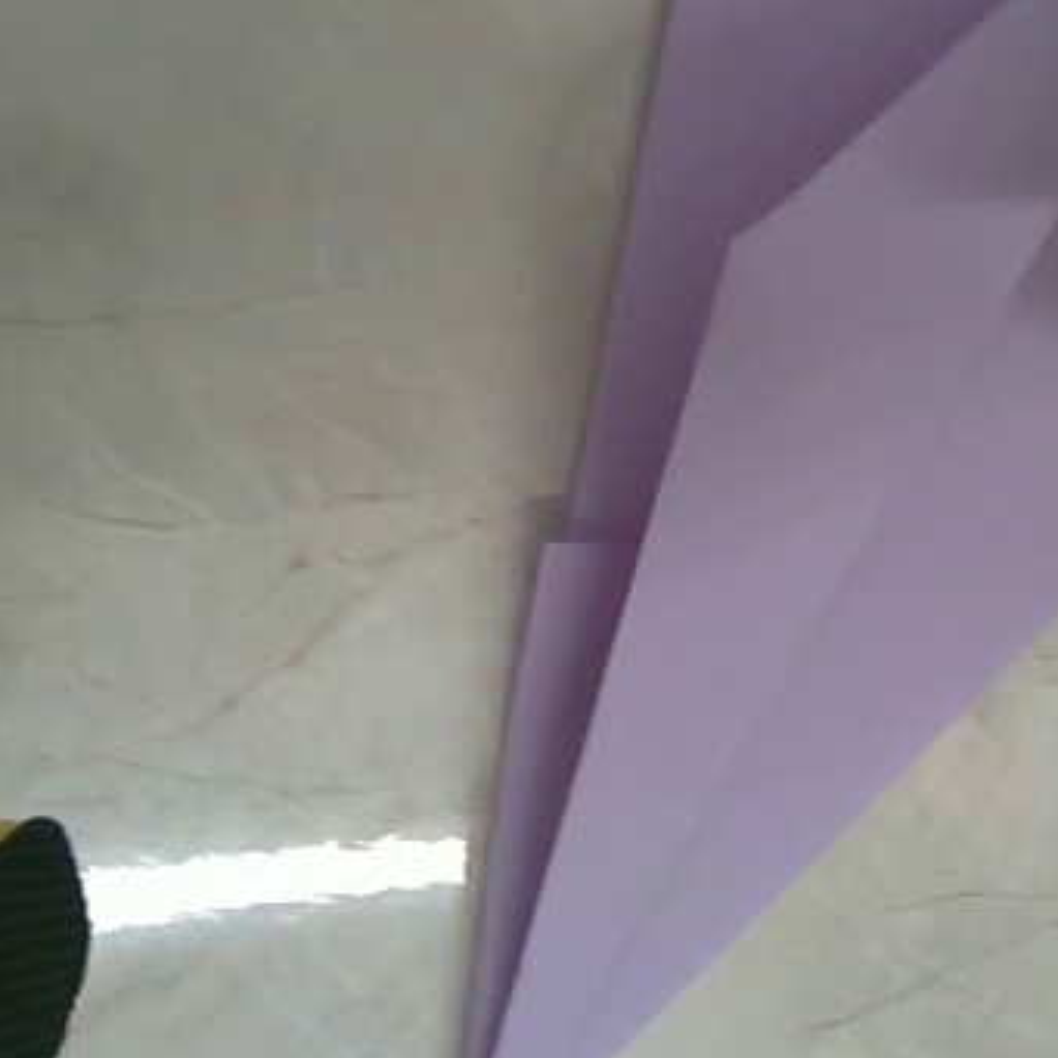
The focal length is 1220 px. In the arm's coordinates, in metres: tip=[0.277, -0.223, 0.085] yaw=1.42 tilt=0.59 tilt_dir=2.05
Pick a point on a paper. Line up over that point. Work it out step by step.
Paper: at (845, 457)
Going straight down, the gripper lands at: (366, 650)
Offset right in the picture ≈ 0.073 m
Offset up in the picture ≈ 0.019 m
Picture right, in the arm's axes = (cos(yaw), sin(yaw)) = (cos(1.42), sin(1.42)) = (0.150, 0.989)
Picture up, in the arm's axes = (-sin(yaw), cos(yaw)) = (-0.989, 0.150)
Move = offset right × picture right + offset up × picture up = 0.073 × (0.150, 0.989) + 0.019 × (-0.989, 0.150) = (-0.008, 0.075) m
New position = tip + move = (0.277, -0.223) + (-0.008, 0.075) = (0.269, -0.148) m
Distance to move = √((-0.008)² + 0.075²) = 0.075 m
Lined up before moving (within 0.02 m)? 0.075 ≥ 0.02, so no
